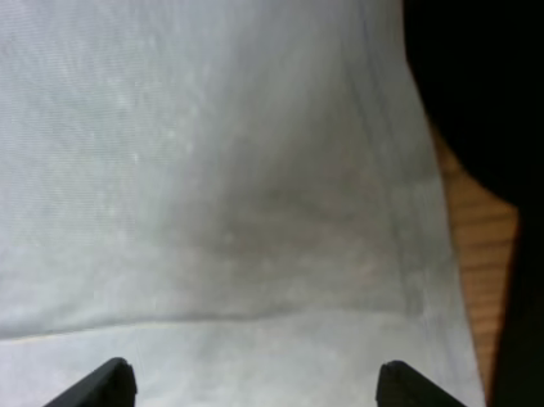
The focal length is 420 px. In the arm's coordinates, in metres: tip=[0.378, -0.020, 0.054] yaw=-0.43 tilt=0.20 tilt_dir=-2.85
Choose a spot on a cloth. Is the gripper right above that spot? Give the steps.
Cloth: pixel (145, 186)
Going straight down, the gripper lands at: (281, 238)
Gap right in the picture ≈ -0.048 m
Gap up in the picture ≈ 0.015 m
Picture right, in the arm's axes = (cos(yaw), sin(yaw)) = (cos(-0.43), sin(-0.43)) = (0.909, -0.417)
Picture up, in the arm's axes = (-sin(yaw), cos(yaw)) = (0.417, 0.909)
Move = gap right * picture right + gap up * picture up = -0.048 * (0.909, -0.417) + 0.015 * (0.417, 0.909) = (-0.037, 0.034) m
Goal = tip + move = (0.378, -0.020) + (-0.037, 0.034) = (0.341, 0.014) m
Distance to move = sqrt((-0.037)^2 + 0.034^2) = 0.050 m
Lined up (within 0.02 m)? 0.050 >= 0.02, so no
